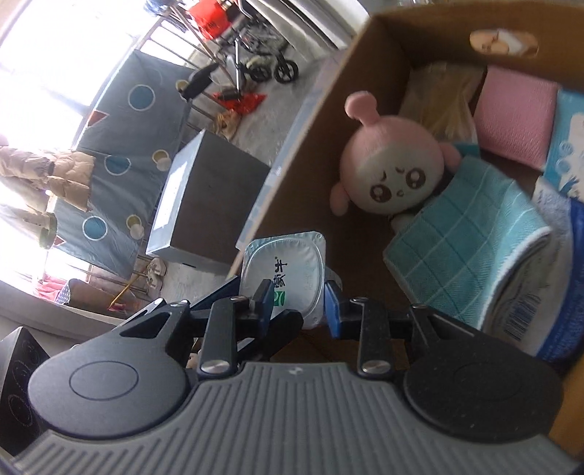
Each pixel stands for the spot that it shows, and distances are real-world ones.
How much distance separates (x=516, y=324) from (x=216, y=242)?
125.0 centimetres

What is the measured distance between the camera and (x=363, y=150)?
0.23 metres

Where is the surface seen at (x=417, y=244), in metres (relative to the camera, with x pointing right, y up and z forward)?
(0.104, -0.009, 0.226)

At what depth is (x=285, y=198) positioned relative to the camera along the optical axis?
24.5 cm

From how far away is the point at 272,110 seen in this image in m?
1.68

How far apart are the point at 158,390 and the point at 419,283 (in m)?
0.22

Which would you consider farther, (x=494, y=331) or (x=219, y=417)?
(x=494, y=331)

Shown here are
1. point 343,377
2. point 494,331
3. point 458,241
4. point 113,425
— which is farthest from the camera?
point 458,241

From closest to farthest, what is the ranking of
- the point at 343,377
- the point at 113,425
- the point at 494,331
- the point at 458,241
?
the point at 113,425, the point at 343,377, the point at 494,331, the point at 458,241

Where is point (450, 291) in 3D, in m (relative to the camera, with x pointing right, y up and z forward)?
(0.124, -0.047, 0.197)

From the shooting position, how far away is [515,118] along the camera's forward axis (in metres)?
0.18

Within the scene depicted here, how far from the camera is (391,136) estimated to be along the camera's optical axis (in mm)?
216

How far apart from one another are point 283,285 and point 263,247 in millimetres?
29

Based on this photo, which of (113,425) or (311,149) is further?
(311,149)

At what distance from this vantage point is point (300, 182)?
0.25 metres

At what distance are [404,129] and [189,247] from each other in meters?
1.14

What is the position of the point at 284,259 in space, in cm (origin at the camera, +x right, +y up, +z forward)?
(-0.8, -1.5, 16.6)

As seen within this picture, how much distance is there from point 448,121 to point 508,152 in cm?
7.3

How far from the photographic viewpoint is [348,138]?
0.28m

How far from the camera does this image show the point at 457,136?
0.23m

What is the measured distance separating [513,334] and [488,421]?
149mm

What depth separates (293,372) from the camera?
55 mm

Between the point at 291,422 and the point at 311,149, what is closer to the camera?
the point at 291,422
